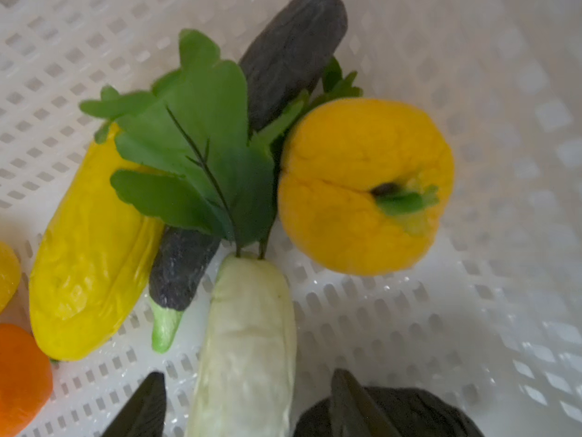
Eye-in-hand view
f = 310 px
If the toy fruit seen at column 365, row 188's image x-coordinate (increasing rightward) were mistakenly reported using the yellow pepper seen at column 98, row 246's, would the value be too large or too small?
too small
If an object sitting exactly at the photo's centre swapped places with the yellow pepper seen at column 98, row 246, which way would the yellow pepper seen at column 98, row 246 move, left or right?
right
